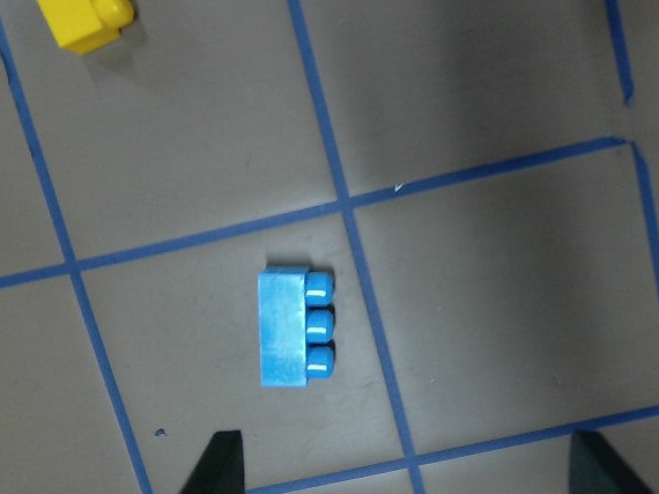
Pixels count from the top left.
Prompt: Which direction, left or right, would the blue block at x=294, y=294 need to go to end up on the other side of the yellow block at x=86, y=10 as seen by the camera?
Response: left

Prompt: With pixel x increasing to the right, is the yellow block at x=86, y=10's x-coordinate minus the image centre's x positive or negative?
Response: negative

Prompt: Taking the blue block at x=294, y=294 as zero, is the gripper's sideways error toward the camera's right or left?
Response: right

